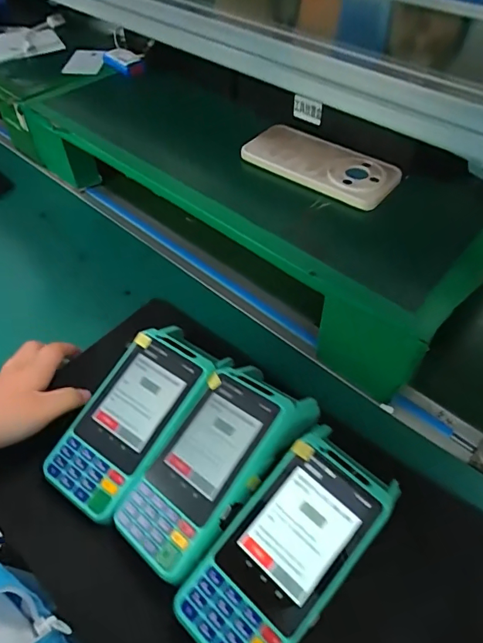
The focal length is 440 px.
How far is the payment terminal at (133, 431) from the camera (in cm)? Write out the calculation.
Endpoints: (182, 332), (65, 498)
True size ≈ 17.2 cm
Size in the image = √((182 - 65)² + (498 - 332)²) = 203 px
Distance = focal length × true size / size in the image = 440 × 17.2 / 203 = 37.3 cm
